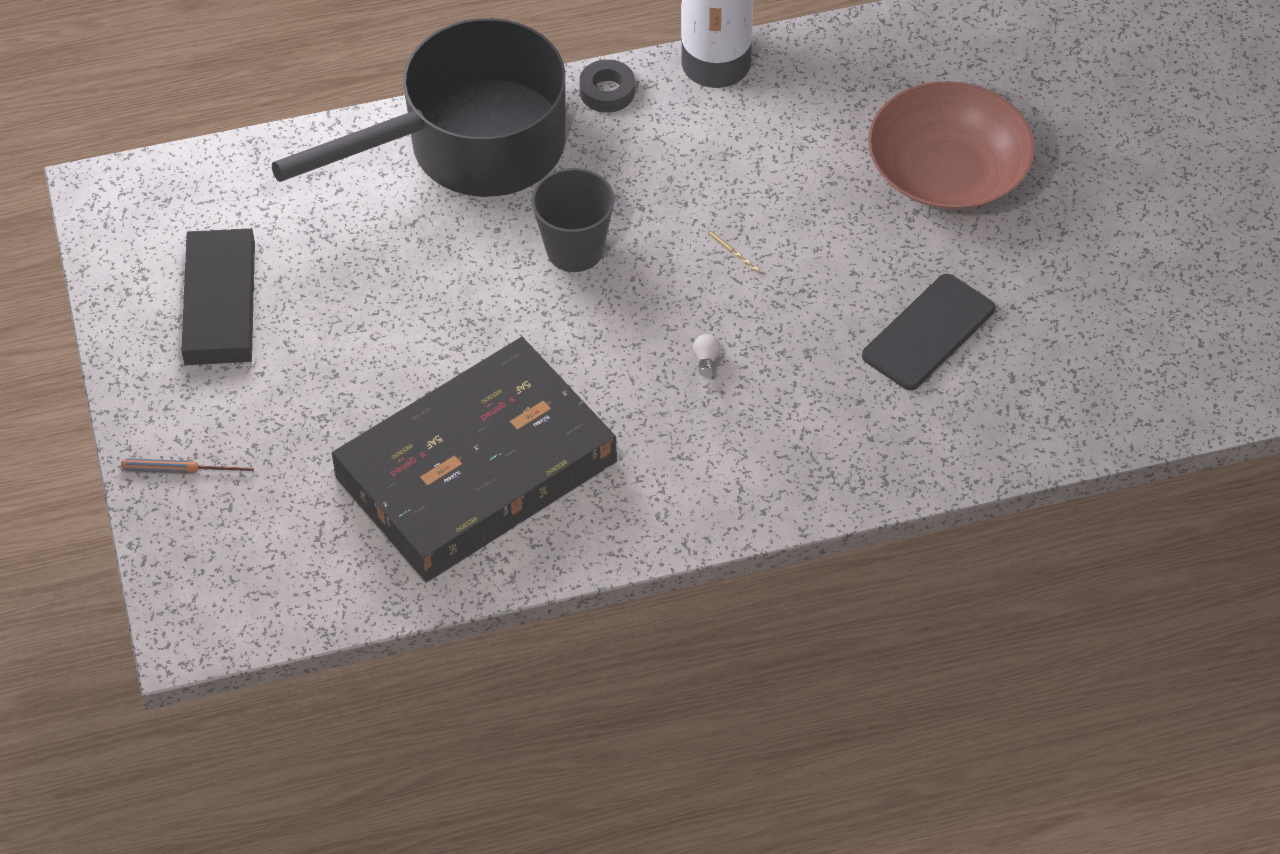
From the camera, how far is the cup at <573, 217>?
Depth: 2.96m.

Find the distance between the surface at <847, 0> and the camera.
That's 4.00m.

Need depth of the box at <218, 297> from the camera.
Depth: 2.89m.

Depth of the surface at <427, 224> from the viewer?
About 2.98m from the camera.

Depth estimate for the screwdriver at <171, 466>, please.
Around 2.79m.

